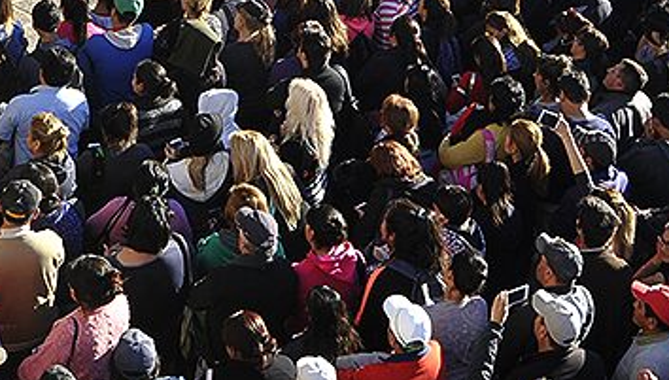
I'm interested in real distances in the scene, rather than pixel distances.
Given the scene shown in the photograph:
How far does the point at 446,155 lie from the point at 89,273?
8.22 feet

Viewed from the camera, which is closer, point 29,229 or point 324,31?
point 29,229

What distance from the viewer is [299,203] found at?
23.8ft

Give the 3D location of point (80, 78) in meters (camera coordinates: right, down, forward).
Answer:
(-1.36, -0.60, 8.18)

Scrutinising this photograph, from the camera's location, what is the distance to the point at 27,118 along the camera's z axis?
7.69 meters

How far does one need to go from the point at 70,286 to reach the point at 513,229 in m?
2.26

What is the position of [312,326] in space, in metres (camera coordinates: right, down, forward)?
(-0.08, 0.53, 5.94)

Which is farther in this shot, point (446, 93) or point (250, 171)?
point (446, 93)

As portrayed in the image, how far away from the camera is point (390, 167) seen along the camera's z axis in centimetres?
719

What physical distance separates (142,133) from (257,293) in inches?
68.7

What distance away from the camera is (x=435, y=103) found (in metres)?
8.44

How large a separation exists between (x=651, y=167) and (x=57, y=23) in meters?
3.46

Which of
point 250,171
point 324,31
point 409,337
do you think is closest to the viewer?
point 409,337

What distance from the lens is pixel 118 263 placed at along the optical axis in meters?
6.49

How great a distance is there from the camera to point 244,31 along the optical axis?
879 centimetres

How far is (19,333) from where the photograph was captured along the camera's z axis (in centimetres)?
659

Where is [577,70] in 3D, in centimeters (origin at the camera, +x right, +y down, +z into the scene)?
(128, -63, 791)

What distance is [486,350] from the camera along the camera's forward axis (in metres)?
6.06

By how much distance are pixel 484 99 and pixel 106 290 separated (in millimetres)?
2913

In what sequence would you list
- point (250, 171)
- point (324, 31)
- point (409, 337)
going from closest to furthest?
point (409, 337), point (250, 171), point (324, 31)

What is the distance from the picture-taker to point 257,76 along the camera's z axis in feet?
28.7

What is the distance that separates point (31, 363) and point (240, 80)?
312 cm

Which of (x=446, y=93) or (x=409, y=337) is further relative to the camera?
(x=446, y=93)
